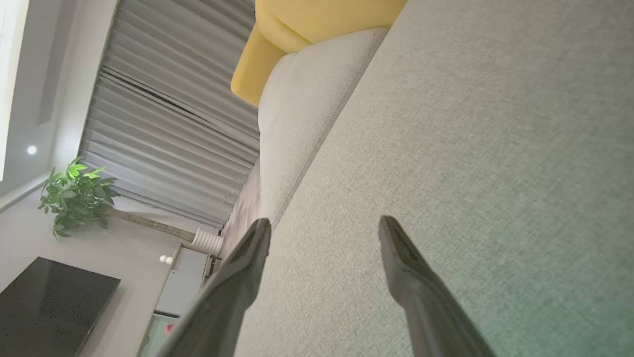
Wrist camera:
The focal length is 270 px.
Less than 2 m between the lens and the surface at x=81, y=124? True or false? False
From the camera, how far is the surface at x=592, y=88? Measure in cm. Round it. About 12 cm.
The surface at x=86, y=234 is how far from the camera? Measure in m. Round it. Somewhere near 2.82 m.
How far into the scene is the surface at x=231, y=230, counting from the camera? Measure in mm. It's 3276 mm away.
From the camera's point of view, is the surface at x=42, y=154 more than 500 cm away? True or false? False
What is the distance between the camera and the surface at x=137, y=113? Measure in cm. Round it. 338 cm or so.
